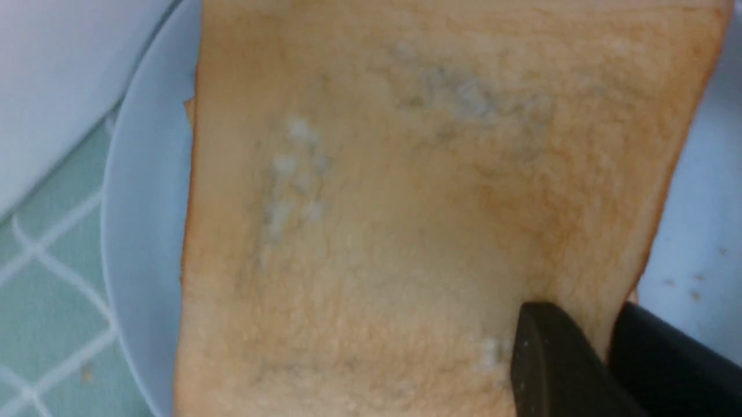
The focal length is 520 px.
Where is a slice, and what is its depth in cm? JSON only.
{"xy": [406, 202], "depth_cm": 10.6}
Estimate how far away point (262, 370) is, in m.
0.115
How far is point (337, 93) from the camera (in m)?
0.106
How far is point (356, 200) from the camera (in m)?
0.108
